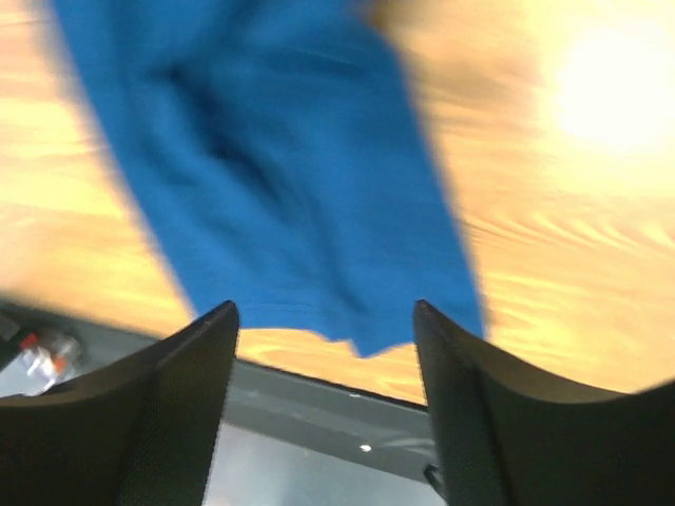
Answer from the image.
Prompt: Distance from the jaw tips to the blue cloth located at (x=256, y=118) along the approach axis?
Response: Roughly 3.9 in ahead of the tips.

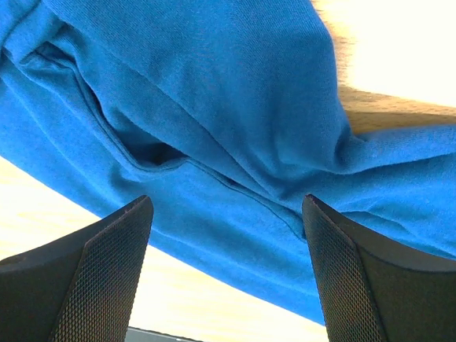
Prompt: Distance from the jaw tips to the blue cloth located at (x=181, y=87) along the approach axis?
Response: Roughly 1.2 in ahead of the tips.

